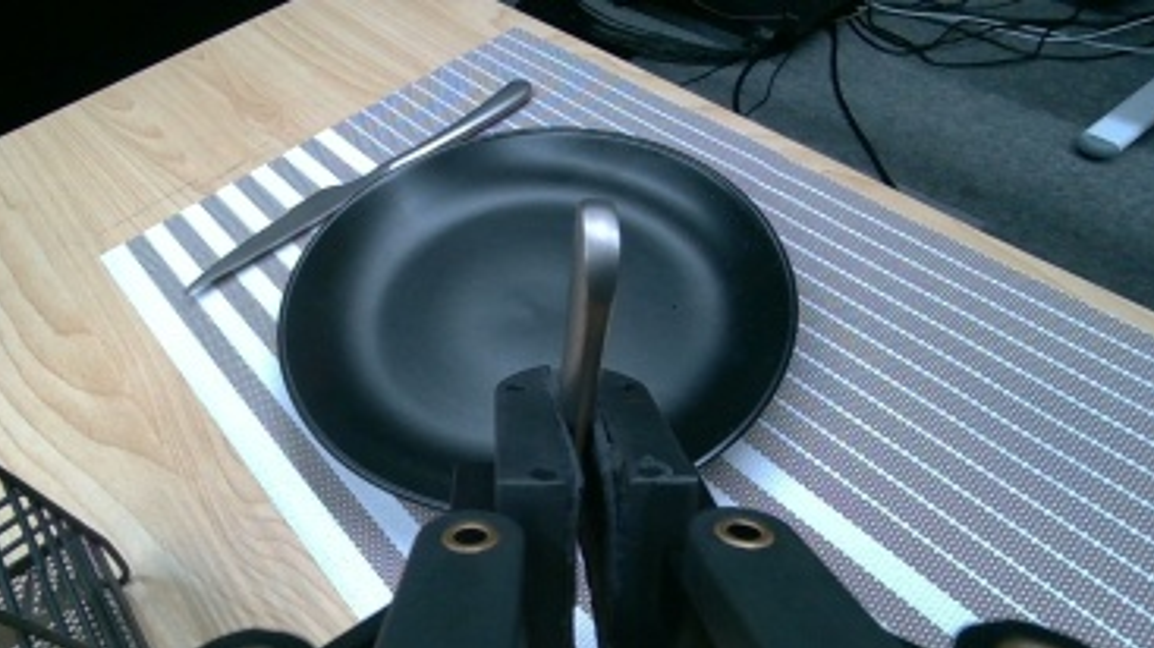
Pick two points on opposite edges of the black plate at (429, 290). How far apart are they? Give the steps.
True span ≈ 20.8 cm
Edges: (280, 352), (789, 266)
Apparent span = √((789 − 280)² + (352 − 266)²) = 516 px
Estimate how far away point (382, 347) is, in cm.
29.6
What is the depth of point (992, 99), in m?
1.358
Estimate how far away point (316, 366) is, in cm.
27.8
